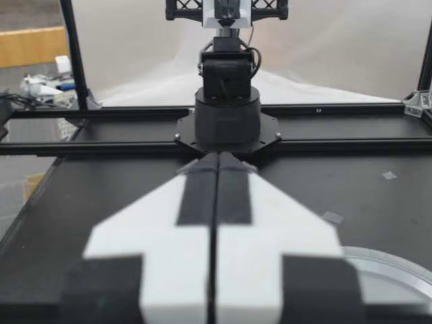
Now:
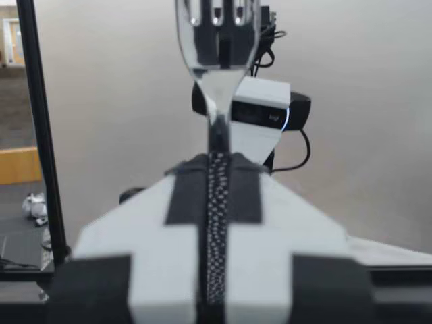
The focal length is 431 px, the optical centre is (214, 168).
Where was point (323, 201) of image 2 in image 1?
[298, 56]
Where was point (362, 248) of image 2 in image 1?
[327, 95]
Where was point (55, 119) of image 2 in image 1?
out of view
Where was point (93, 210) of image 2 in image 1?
[107, 65]
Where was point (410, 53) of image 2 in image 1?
out of view
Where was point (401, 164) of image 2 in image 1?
[362, 22]
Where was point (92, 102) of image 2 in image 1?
out of view
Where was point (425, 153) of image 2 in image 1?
[382, 12]
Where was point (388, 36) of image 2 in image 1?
out of view
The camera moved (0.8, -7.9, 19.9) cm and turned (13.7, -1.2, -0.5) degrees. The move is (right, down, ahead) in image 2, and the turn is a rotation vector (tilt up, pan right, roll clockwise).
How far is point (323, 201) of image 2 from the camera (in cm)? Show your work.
Match in image 1: (298, 56)
Lens distortion: small
Without the rotation = (298, 56) rotated by (-13.7, 1.2, 0.5) degrees = (305, 162)
Disparity in y = 162 − 201 = -39 px
Pixels from centre = 162 − 168 = -6 px
Depth = (focal length × move down − pixels from centre × move ahead) ÷ disparity = (431 × (-7.9) − (-6) × 19.9) ÷ (-39) = (-3404.9 − (-119.4)) ÷ (-39) = -3285.5 ÷ (-39) = 84.2 cm
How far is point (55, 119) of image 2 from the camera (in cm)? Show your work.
Match in image 1: out of view, so can't triangulate
Estimated depth ≈ 75.5 cm
